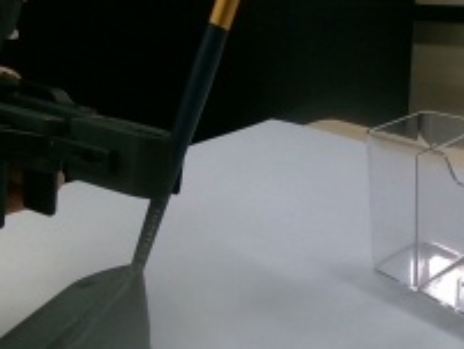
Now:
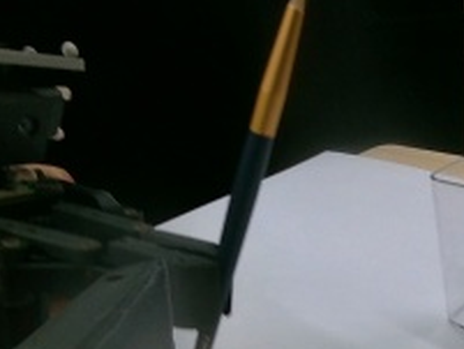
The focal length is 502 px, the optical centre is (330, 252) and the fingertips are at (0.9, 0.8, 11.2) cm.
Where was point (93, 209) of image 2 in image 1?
[49, 102]
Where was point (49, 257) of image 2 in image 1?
[13, 126]
